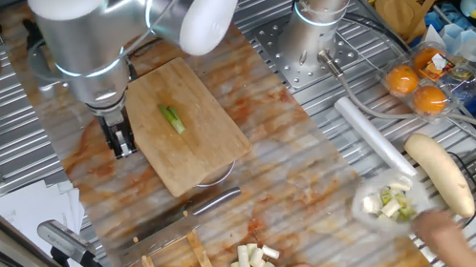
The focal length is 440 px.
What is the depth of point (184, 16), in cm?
56.2
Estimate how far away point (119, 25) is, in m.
0.58
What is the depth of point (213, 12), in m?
0.57
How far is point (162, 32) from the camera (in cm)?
60.0
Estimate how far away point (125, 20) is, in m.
0.59
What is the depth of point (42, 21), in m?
0.54
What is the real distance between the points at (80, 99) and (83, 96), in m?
0.01
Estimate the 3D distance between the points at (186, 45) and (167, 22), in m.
0.04
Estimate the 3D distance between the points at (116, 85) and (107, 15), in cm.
13.5
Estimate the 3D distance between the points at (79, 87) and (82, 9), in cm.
15.1
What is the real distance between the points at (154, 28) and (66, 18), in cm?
12.2
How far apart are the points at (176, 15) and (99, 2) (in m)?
0.10
